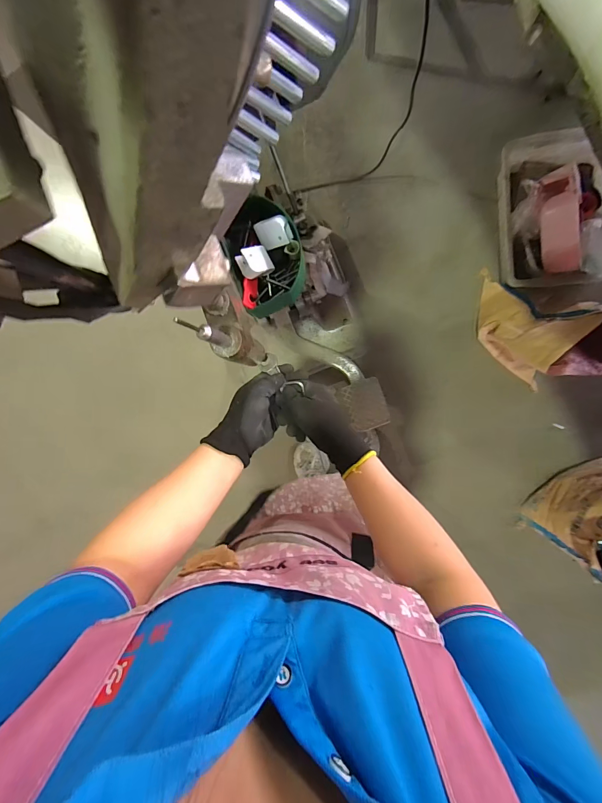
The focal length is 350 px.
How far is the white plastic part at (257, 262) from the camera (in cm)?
46.8
